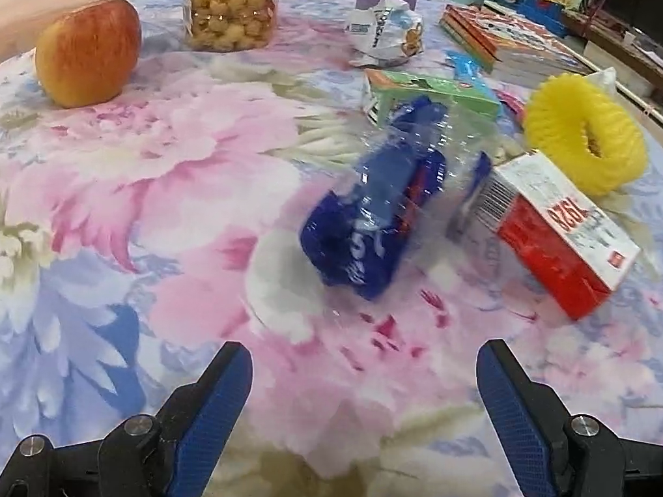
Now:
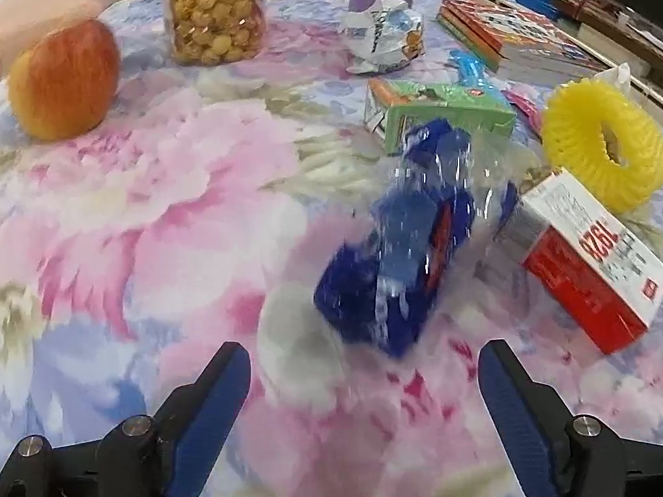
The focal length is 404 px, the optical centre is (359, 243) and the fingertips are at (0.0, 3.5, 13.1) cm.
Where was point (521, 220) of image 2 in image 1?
[494, 189]
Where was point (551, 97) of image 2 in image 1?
[535, 92]
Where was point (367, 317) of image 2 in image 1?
[345, 261]
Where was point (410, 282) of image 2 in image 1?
[385, 226]
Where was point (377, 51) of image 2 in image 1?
[378, 46]
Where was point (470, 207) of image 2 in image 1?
[443, 167]
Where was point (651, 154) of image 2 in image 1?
[623, 141]
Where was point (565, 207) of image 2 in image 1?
[537, 181]
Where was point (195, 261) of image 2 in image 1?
[196, 209]
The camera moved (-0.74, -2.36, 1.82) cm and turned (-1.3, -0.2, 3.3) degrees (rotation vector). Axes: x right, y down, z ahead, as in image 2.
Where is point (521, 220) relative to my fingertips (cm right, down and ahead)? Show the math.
Same point in image 1: (494, 189)
Lens distortion: small
Without the rotation = (494, 189) rotated by (1.3, 0.2, -3.3) degrees = (492, 172)
Parallax in y = 172 - 220 = -48 px
Pixels from centre = 172 - 243 = -71 px
Depth = (focal length · move down - pixels from centre · move ahead) / parallax = (404 · (-2.36) - (-71) · 1.82) / (-48) = (-953.44 - (-129.22)) / (-48) = -824.22 / (-48) = 17.2 cm
Right of the camera ≈ 7.3 cm
Down from the camera ≈ -1.1 cm
From the fingertips = (right, down, depth) - fingertips = (7.3, -1.1, 17.2) - (0.0, 3.5, 13.1) = (7.3, -4.6, 4.1) cm
Is that point where the fingertips would close? no
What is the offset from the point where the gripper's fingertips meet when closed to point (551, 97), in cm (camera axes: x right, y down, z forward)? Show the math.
Same point in image 1: (535, 92)
Lens distortion: too large to triangulate
Estimated depth ≈ 20.9 cm
Right of the camera ≈ 11.4 cm
Down from the camera ≈ -8.7 cm
From the fingertips = (right, down, depth) - fingertips = (11.4, -8.7, 20.9) - (0.0, 3.5, 13.1) = (11.4, -12.2, 7.8) cm
Is that point where the fingertips would close? no
